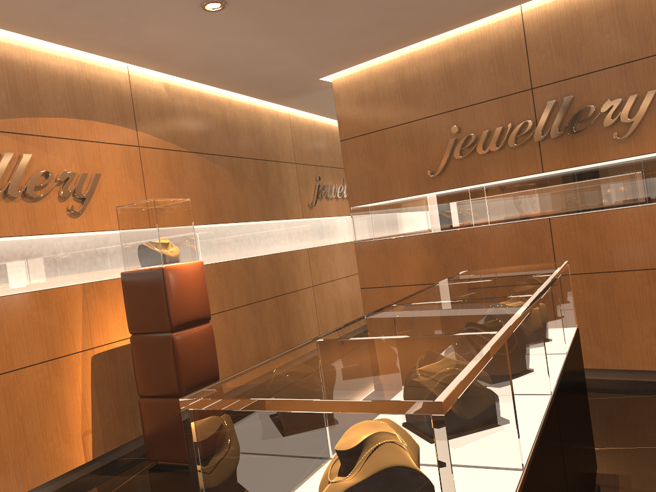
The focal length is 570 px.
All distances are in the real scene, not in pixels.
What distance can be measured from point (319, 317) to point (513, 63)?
4094 millimetres

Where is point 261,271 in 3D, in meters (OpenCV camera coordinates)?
(-0.77, 0.30, 6.62)

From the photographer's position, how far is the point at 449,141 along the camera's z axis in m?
5.49

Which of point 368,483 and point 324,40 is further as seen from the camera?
point 324,40

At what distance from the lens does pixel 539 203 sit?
200 inches

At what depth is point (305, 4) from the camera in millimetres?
4298

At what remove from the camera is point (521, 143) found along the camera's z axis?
5062 mm

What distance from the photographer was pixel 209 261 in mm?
5829

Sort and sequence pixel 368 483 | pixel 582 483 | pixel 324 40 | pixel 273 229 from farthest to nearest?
1. pixel 273 229
2. pixel 324 40
3. pixel 582 483
4. pixel 368 483

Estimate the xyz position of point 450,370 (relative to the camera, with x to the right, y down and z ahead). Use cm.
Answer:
(25, 26, 117)

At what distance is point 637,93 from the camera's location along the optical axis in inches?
178

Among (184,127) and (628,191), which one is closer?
(628,191)

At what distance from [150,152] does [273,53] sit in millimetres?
1472

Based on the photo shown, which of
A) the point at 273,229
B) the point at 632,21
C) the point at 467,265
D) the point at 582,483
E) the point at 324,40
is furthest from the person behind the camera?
the point at 273,229

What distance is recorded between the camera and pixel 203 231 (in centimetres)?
580

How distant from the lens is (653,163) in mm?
4501

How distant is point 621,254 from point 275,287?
376 centimetres

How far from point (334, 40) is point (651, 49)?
2.59 m

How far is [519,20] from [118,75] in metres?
3.58

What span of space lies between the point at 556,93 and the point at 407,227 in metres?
1.90

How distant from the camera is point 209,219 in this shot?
5.90 m

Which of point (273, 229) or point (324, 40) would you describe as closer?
point (324, 40)

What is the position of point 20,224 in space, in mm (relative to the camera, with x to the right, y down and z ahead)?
(-2196, -153, 4054)
